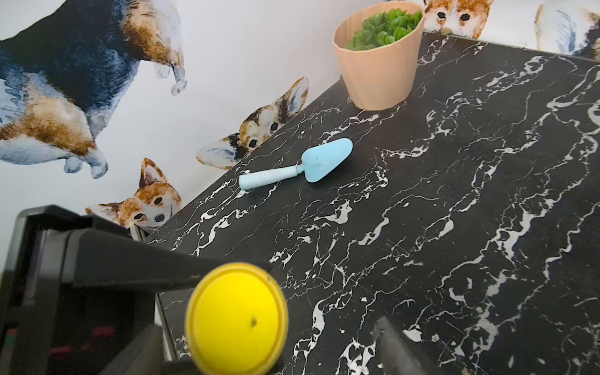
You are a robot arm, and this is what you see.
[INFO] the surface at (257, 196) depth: 46.8 cm
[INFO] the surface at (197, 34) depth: 42.0 cm
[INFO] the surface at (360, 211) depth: 39.9 cm
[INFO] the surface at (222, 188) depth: 50.2 cm
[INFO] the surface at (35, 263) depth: 9.2 cm
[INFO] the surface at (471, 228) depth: 34.4 cm
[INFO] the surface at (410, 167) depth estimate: 41.5 cm
